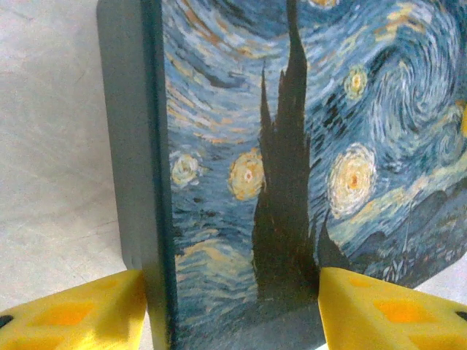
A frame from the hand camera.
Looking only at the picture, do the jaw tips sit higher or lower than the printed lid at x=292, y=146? In the picture, the jaw tips appear lower than the printed lid at x=292, y=146.
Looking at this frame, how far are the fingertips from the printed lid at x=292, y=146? 49 millimetres in a straight line.
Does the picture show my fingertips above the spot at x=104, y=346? Yes.
